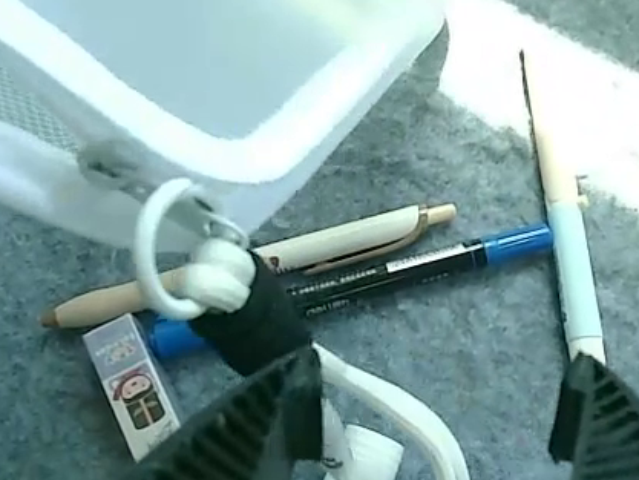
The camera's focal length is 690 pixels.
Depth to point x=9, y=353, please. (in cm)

23.7 centimetres

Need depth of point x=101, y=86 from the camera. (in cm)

12.9 centimetres

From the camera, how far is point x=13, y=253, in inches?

9.8 inches

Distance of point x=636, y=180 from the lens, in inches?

10.0 inches

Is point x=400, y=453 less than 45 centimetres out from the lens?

Yes

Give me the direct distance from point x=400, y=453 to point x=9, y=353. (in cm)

13.2 centimetres

